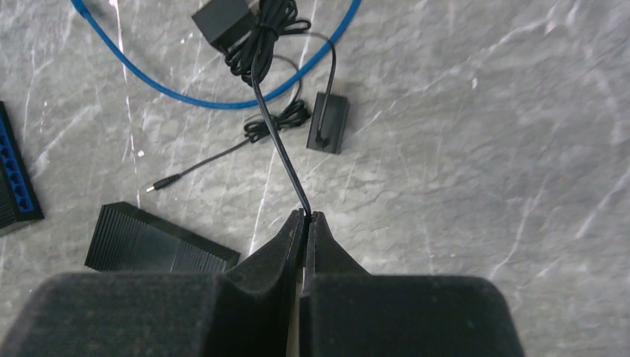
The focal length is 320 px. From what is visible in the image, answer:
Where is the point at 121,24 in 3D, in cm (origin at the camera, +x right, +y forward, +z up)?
(-20.7, 33.2, 15.9)

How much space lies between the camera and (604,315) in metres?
0.268

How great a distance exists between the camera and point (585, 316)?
271mm

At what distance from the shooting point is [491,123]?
0.278 metres

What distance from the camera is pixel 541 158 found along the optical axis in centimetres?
27.2

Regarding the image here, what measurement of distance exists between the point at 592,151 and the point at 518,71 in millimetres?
90

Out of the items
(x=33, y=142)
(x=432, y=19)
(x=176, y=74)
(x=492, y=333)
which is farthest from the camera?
(x=33, y=142)

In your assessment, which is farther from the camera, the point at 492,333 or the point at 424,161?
the point at 424,161

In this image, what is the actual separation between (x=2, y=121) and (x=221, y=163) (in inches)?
10.12

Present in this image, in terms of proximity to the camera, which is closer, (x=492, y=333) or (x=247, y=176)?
(x=492, y=333)

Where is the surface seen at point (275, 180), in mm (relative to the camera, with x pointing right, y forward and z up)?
(-44, 310, -3)

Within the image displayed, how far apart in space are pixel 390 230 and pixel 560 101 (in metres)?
0.180

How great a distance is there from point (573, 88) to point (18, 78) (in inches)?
21.84

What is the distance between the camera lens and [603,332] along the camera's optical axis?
26.9 cm

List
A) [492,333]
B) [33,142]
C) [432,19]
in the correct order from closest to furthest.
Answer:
[492,333]
[432,19]
[33,142]

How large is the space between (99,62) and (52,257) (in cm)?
22.1

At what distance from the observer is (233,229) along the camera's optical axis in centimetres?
31.9

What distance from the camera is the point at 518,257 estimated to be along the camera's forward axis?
10.93 inches

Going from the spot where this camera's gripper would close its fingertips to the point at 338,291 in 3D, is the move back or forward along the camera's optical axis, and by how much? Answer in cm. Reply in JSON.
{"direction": "back", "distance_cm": 11.7}

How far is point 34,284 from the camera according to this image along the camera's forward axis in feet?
1.181

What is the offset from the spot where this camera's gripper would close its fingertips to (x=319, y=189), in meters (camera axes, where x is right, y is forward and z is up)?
(0.004, 0.155, 0.007)

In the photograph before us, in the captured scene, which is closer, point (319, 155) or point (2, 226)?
point (319, 155)

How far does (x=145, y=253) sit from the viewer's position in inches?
12.03

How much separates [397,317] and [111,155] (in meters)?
0.385

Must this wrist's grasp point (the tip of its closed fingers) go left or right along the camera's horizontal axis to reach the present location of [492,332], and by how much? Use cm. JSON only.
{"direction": "right", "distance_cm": 2.2}

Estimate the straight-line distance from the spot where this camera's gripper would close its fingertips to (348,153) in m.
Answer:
0.158

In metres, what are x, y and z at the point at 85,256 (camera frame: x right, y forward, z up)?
(-0.257, 0.348, -0.087)
